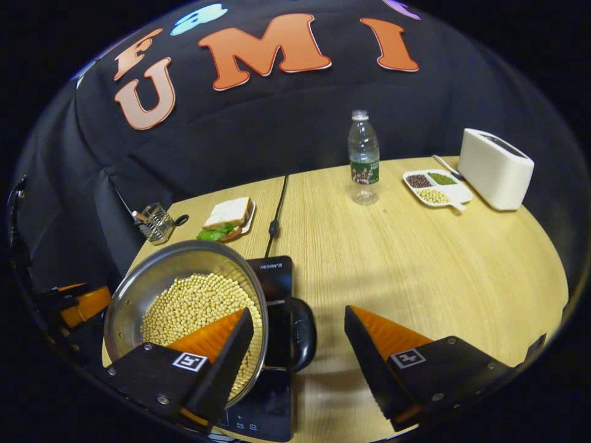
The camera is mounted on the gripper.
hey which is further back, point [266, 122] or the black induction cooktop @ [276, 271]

point [266, 122]

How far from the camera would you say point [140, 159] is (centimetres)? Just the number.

57.6

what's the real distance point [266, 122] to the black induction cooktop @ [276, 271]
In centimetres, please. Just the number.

50.2

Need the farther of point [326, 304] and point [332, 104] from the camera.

point [332, 104]

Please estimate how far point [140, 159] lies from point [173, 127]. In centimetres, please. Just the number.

23.2

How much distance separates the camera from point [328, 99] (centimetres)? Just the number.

47.7

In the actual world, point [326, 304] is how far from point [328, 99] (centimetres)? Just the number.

59.1

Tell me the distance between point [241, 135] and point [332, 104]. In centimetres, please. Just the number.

30.5

